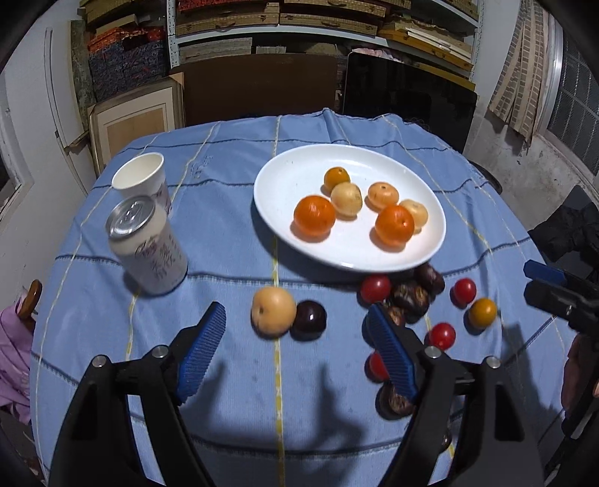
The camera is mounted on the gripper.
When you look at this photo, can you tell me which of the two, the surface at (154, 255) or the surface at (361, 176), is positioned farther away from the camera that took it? the surface at (361, 176)
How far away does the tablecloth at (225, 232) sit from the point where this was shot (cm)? around 26.9 cm
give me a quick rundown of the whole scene A table covered with a blue cloth holds a white oval plate with orange and pale round fruits on it. More small round items in red, dark brown, yellow and tan lie on the cloth, and a can and a paper cup stand at the left. Dark gripper fingers with blue pads reach in from the bottom, and shelves with boxes are in the background.
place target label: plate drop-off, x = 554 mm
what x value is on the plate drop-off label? 554 mm
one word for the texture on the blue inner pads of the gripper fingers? ridged
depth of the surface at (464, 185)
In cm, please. around 35.7 cm
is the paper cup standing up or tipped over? standing upright
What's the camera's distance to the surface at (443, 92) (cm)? around 96.7 cm
